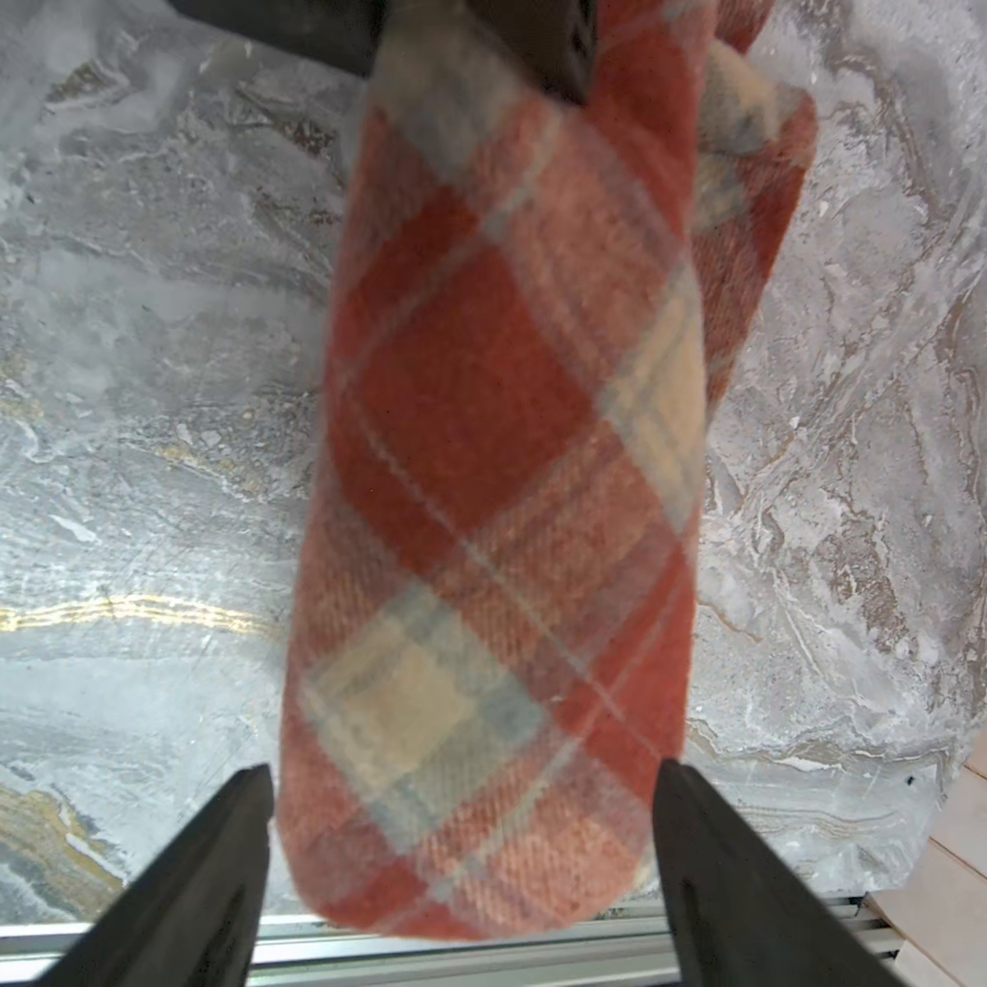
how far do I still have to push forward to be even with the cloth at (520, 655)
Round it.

Around 3 cm to go.

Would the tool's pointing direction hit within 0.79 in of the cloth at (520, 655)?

yep

